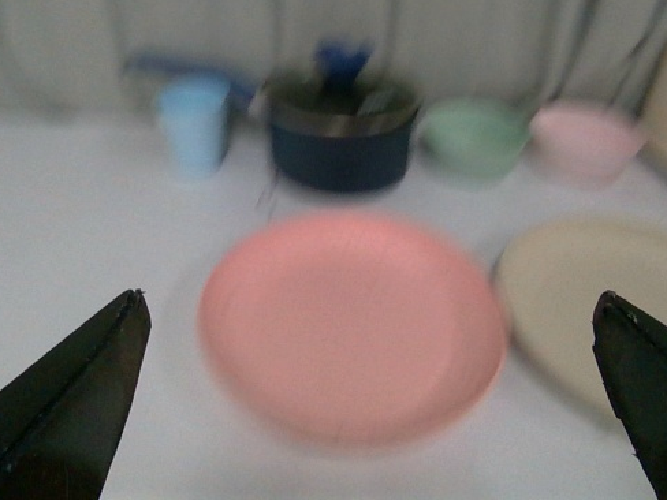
> How far past the fingertips, in the pointing direction, is the beige plate seen at (556, 268)?
About 11.6 in
> Gripper vs the pink plate seen at (350, 323) in the camera picture: move up or move down to point straight at it?
Down
> How far forward of the tool tip is the pink plate seen at (350, 323), along the tool axis?
About 9.4 in
> Please report the left/right offset of the beige plate seen at (556, 268) from the gripper.
8.2 in right
